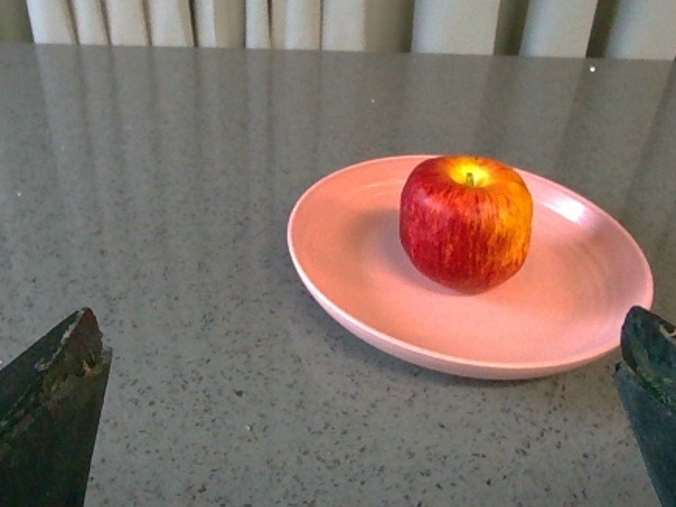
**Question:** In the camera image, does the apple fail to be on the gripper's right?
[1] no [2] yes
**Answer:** [1] no

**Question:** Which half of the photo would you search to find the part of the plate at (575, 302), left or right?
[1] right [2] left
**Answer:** [1] right

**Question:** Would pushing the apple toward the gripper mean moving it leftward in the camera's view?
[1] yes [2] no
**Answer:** [1] yes

